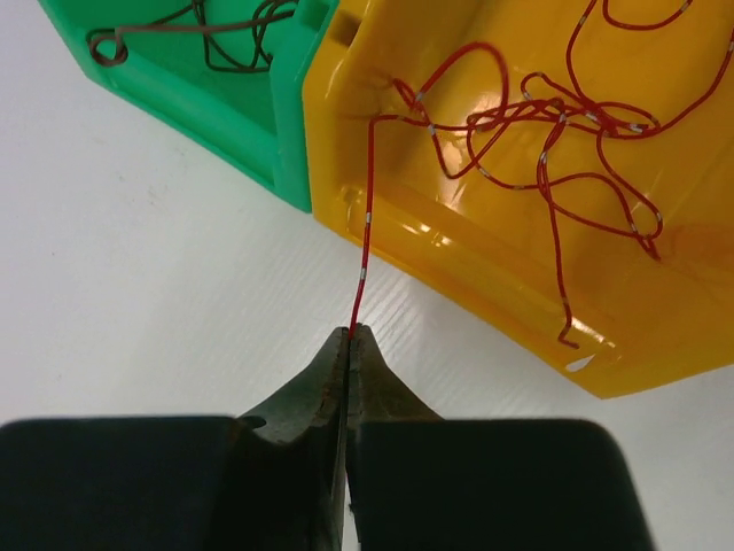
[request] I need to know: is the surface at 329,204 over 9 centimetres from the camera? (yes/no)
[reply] yes
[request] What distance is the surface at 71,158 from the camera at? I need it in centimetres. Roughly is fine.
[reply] 24
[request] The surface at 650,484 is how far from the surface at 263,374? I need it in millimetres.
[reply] 173
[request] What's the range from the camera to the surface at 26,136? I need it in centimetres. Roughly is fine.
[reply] 24
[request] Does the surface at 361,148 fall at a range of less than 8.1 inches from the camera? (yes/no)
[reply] yes
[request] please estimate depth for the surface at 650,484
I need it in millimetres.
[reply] 177
